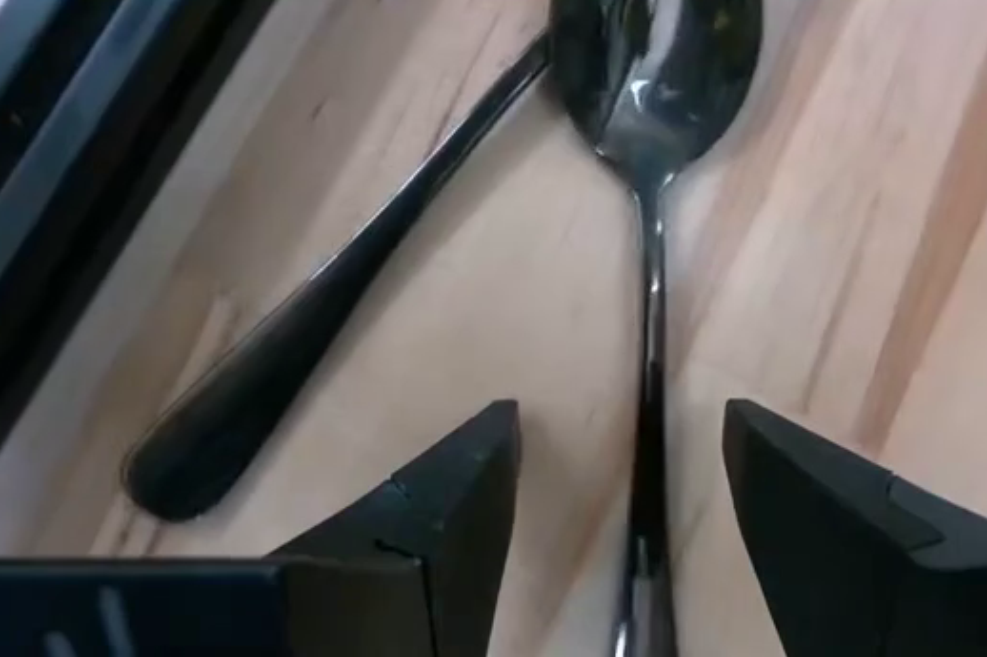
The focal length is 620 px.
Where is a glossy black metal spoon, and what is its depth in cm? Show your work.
Position in the image: (199, 448)
Endpoints: (147, 510), (539, 36)
Span in the image = √((539 − 147)² + (510 − 36)²) = 615 px
True span ≈ 10.0 cm
Distance from the camera = focal length × true span ÷ span in the image = 620 × 10.0 ÷ 615 = 10.1 cm
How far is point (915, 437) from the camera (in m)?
0.114
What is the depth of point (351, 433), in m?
0.100
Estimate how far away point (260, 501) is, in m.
0.098
